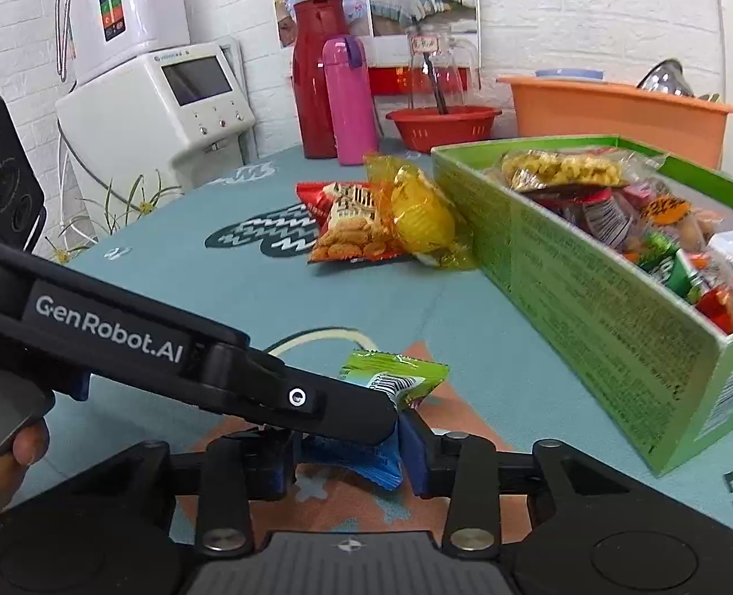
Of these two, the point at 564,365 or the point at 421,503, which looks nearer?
the point at 421,503

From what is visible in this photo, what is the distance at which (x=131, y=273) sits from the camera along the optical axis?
0.38 meters

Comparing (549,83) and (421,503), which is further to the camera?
(549,83)

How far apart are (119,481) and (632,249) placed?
0.28 meters

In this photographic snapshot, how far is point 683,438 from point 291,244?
1.086 ft

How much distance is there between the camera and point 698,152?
36.4 centimetres

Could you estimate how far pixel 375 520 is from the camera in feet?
0.46

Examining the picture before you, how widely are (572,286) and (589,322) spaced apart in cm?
1.9

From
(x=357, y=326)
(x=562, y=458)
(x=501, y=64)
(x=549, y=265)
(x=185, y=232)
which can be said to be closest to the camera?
(x=562, y=458)

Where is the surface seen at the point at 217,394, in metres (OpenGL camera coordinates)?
(-0.026, -0.017, -0.070)

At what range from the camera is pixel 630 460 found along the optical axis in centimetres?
14.0

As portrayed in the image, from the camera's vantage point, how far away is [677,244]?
17.4cm

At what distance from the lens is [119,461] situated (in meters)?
0.07

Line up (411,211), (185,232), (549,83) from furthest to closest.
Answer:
(185,232), (549,83), (411,211)

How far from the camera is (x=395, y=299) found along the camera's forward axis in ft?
0.89

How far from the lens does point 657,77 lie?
354 mm

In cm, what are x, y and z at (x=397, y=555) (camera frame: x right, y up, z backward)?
(0.5, -3.6, -5.2)

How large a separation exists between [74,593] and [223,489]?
0.04 meters

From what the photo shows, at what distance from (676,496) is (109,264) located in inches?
20.40

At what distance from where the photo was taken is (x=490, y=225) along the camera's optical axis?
250mm

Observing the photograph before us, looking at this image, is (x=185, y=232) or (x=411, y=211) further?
(x=185, y=232)

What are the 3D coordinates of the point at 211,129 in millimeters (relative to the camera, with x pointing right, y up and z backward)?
(-297, 330, -738)

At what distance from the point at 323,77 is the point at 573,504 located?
70.9 cm
